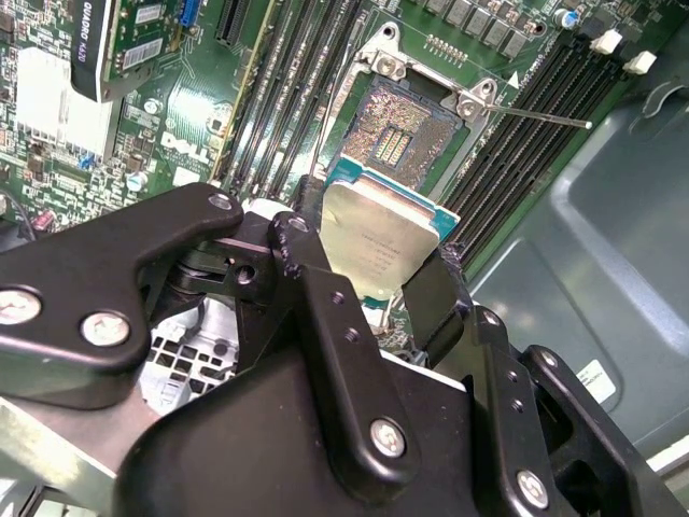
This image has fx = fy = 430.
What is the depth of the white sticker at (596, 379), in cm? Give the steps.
Physical size ≈ 1.5 cm
Edges: (585, 366), (609, 395)
Size in the image = √((609 − 585)² + (395 − 366)²) = 38 px
Depth = focal length × physical size / size in the image = 430 × 1.5 / 38 = 17.0 cm
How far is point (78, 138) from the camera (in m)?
0.22
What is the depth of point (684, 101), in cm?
18.3
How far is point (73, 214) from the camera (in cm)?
25.4
